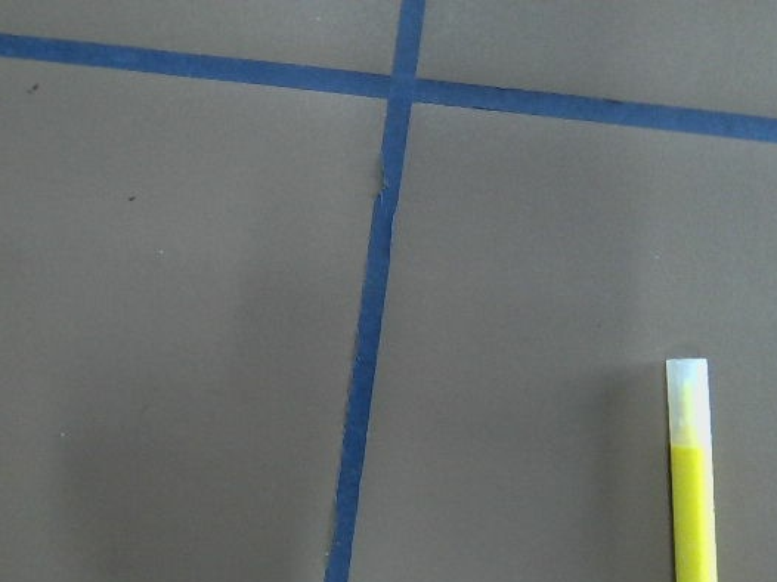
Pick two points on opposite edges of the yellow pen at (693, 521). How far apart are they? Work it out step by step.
Real size ≈ 1.6 cm
Edge pixels: (674, 522), (713, 521)
Apparent size = sqrt((713 - 674)^2 + (522 - 521)^2) = 39 px
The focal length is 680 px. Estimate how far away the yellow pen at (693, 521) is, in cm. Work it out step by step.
Distance from the camera = focal length * real size / apparent size = 680 * 1.6 / 39 = 27.9 cm
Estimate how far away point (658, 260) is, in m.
0.289
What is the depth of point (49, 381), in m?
0.300
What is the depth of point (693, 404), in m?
0.284
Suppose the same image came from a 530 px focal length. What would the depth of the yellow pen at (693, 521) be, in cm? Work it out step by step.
Distance from the camera = focal length * real size / apparent size = 530 * 1.6 / 39 = 21.7 cm
